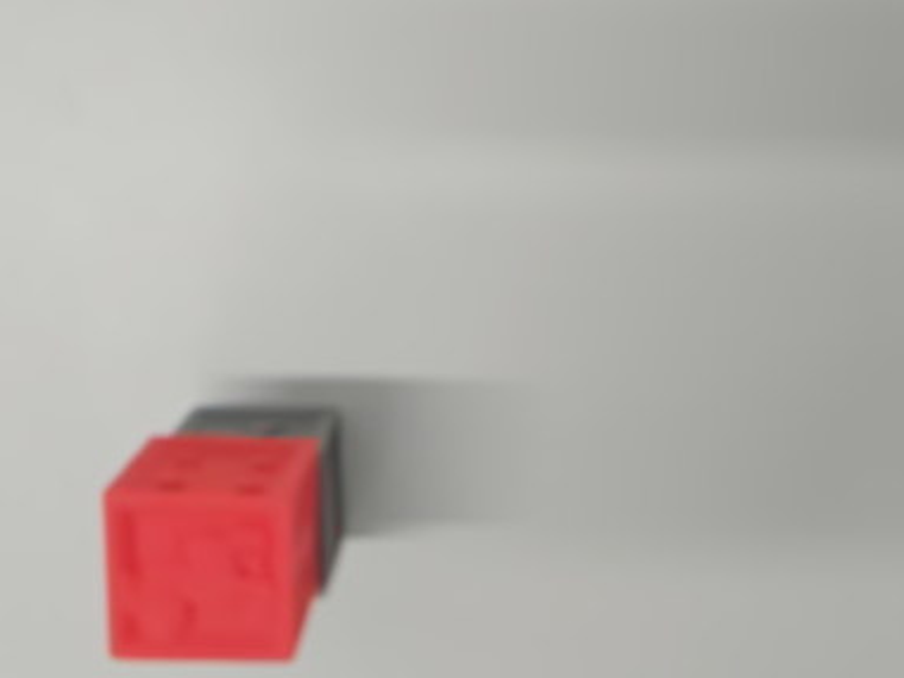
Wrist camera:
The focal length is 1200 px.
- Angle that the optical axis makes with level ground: 79°
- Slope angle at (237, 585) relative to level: 2°
